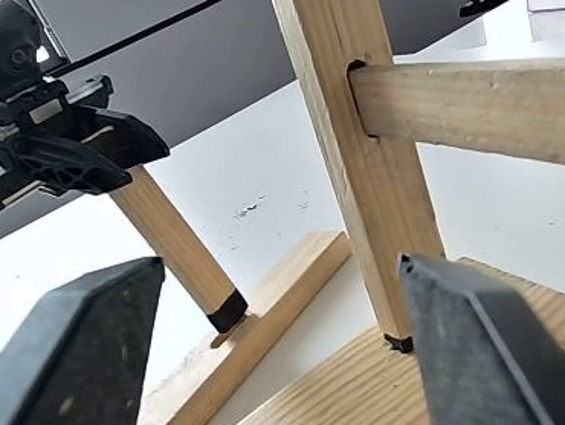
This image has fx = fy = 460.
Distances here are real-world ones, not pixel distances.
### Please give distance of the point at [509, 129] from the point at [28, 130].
About 247 mm.

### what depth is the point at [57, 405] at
About 63 mm.

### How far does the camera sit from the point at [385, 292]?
About 198 mm.

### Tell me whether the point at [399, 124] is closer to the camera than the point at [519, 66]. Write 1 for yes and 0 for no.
0

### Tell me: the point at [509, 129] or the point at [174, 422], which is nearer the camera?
The point at [509, 129].

